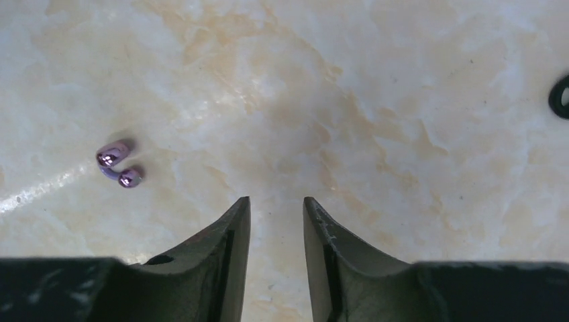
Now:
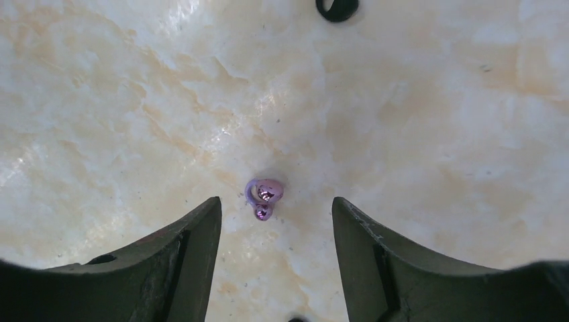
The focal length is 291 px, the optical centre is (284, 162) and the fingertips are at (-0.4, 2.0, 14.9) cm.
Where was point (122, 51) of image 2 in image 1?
[318, 87]
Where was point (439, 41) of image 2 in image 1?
out of view
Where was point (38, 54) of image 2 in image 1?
[212, 66]
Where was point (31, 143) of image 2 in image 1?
[170, 162]
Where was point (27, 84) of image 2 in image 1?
[187, 97]
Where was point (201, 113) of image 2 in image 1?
[384, 173]
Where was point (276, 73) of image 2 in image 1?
[478, 151]
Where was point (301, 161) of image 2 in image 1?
[467, 239]
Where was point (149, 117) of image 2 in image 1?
[323, 164]
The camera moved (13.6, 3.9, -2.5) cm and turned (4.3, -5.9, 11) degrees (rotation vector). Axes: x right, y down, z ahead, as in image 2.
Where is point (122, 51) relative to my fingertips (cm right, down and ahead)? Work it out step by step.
Match in image 1: (318, 87)
Lens distortion: small
Without the rotation = (318, 87) rotated by (-4.3, 5.9, -11) degrees = (335, 101)
Shift in x = 335 - 122 = 213 px
Pixels from centre = 335 - 284 = 51 px
Depth = (focal length × move right - pixels from centre × move ahead) / shift = (291 × 13.6 - 51 × (-2.5)) / 213 = (3957.6 - (-127.5)) / 213 = 4085.1 / 213 = 19.2 cm
Right of the camera ≈ -10.8 cm
Down from the camera ≈ -7.5 cm
From the fingertips = (right, down, depth) - fingertips = (-10.8, -7.5, 19.2) - (-0.4, 2.0, 14.9) = (-10.4, -9.5, 4.3) cm
If I closed now, would that point be between the fingertips? no
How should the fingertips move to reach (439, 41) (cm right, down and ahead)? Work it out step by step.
Match in image 1: out of view, so can't triangulate
Depth by eye ≈ 17.3 cm
Right of the camera = (x - centre x) × depth / focal length = (439 - 284) × 17.3 / 291 = 9.2 cm
Down from the camera = (y - centre y) × depth / focal length = (41 - 162) × 17.3 / 291 = -7.2 cm
From the fingertips = (right, down, depth) - fingertips = (9.2, -7.2, 17.3) - (-0.4, 2.0, 14.9) = (9.6, -9.2, 2.4) cm
If I closed now, would that point be between the fingertips? no
